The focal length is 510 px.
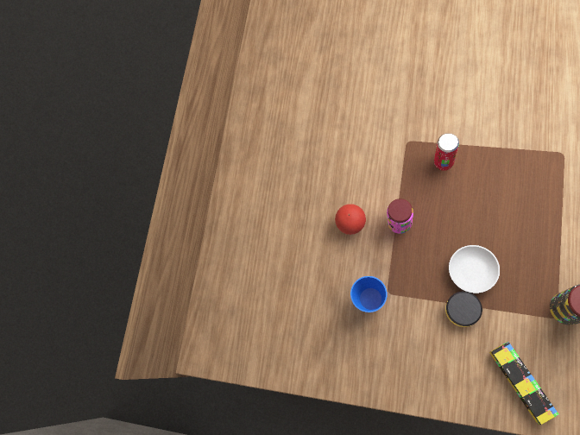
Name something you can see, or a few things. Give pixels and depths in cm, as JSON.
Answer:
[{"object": "box", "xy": [524, 383], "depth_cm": 117.7}, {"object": "can", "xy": [446, 151], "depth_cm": 127.0}, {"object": "bowl", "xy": [474, 268], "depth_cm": 130.1}]

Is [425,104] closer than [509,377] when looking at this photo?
No

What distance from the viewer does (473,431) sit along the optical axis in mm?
1936

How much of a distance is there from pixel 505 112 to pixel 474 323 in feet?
1.935

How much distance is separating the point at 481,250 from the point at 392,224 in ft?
0.765

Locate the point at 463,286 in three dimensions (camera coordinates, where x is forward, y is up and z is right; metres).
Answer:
(1.282, -0.173, 0.439)

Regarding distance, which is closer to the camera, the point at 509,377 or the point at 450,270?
the point at 509,377

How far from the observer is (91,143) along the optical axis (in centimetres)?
266.5

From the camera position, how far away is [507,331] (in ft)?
4.094

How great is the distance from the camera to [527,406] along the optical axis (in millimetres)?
1173

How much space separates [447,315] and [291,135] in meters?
0.674

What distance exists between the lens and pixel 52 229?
256.7cm

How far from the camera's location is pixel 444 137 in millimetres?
1279

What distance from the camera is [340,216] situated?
1342mm

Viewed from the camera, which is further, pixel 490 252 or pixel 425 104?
pixel 425 104

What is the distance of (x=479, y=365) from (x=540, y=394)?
14.2cm

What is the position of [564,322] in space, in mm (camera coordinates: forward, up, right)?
(1200, -247, 649)

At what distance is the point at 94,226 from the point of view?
2.521m
